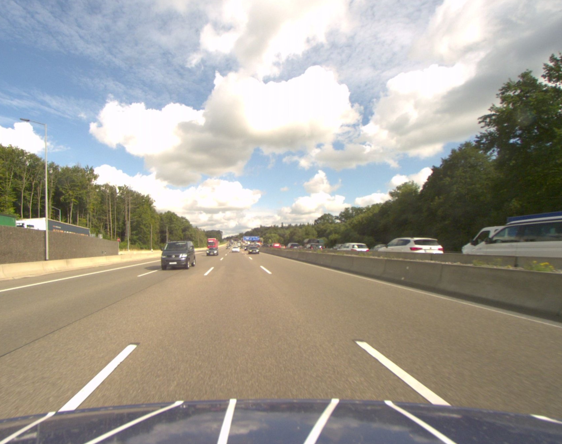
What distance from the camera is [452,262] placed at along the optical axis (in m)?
11.5

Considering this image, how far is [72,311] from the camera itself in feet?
23.5

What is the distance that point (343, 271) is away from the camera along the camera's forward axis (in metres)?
16.9

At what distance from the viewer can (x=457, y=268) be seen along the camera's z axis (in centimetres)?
1008

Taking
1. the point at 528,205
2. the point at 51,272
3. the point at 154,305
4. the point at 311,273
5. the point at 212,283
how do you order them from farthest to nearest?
the point at 528,205 → the point at 51,272 → the point at 311,273 → the point at 212,283 → the point at 154,305

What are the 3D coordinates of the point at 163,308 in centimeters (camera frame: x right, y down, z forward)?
(-324, 236, 765)

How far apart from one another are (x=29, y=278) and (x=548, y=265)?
2270cm

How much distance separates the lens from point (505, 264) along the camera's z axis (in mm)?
9569

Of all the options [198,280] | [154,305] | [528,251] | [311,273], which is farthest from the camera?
[311,273]

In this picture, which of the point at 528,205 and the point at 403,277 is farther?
the point at 528,205

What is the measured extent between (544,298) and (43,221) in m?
36.7

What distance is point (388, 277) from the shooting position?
42.1 ft

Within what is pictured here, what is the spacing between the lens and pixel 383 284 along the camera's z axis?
38.8ft

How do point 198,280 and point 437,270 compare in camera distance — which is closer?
point 437,270

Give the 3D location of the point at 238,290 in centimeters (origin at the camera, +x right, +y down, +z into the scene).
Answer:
(-163, 252, 1076)

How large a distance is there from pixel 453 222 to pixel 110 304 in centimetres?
6645

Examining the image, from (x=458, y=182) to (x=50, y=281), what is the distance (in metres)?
68.0

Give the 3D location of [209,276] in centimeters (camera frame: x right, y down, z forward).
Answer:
(-400, 298, 1588)

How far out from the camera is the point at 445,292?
9518 mm

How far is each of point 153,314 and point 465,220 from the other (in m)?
64.7

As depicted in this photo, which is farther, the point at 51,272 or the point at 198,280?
the point at 51,272

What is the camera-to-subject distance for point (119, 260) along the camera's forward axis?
3039 centimetres

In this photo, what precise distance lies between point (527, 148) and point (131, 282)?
55.6m
